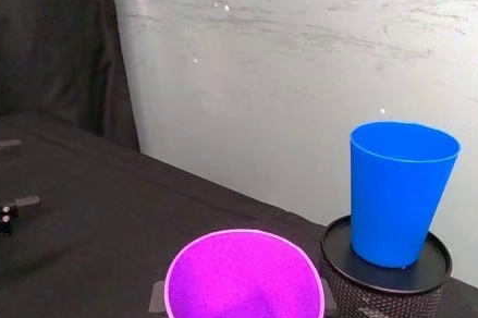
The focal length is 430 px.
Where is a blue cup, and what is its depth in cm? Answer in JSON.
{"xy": [402, 162], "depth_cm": 23.9}
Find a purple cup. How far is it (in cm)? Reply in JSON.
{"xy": [243, 290], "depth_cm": 16.5}
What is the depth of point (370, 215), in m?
0.267
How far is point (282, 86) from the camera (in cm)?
81.2
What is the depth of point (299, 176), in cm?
86.3
